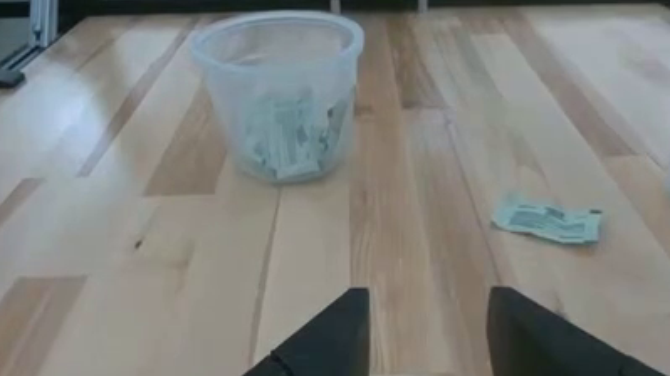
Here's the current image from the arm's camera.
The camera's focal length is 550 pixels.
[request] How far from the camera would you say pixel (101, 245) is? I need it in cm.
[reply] about 32 centimetres
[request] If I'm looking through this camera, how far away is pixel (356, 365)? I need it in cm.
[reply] about 8 centimetres
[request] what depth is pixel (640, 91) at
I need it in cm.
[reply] about 46 centimetres
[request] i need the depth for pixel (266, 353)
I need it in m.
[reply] about 0.25 metres
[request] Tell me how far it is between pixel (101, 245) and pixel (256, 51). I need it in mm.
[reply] about 150 millimetres
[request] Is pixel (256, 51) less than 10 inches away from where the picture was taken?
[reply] no
